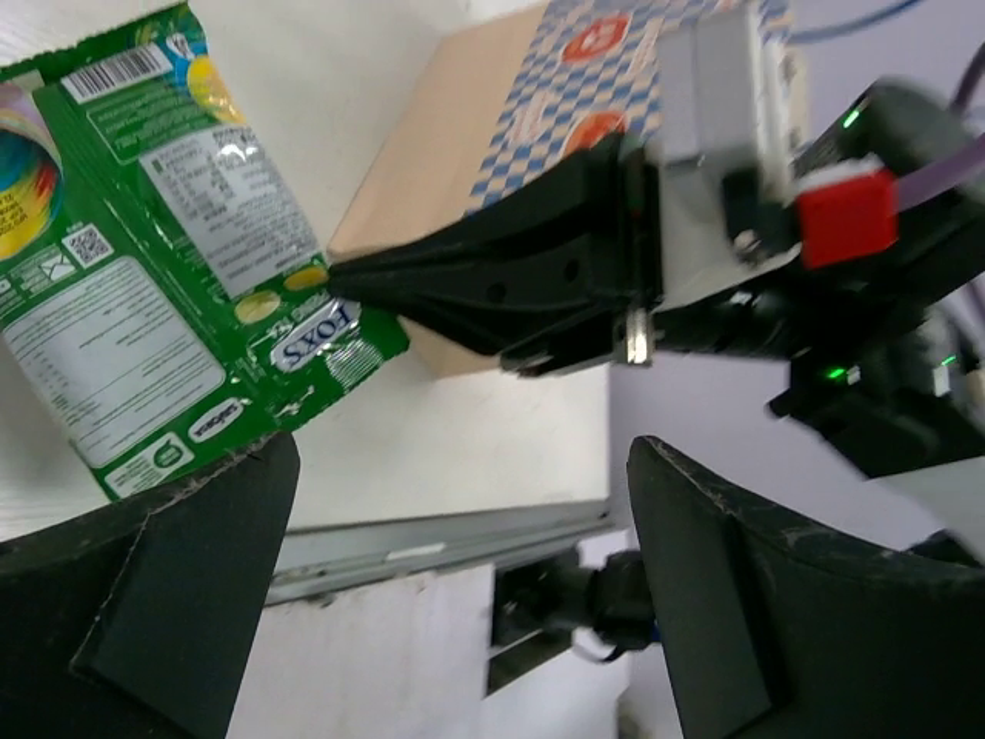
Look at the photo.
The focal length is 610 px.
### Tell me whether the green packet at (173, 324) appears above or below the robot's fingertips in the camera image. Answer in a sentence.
In the camera image, the green packet at (173, 324) is above the robot's fingertips.

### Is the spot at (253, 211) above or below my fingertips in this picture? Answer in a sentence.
In the picture, the spot at (253, 211) is above the fingertips.

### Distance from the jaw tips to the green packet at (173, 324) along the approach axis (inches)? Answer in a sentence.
In the gripper's forward direction, the gap from the tips to the green packet at (173, 324) measures 3.1 in.

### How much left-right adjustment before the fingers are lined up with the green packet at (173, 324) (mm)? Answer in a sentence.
With respect to the gripper tips, the lateral displacement of the green packet at (173, 324) is 113 mm left.

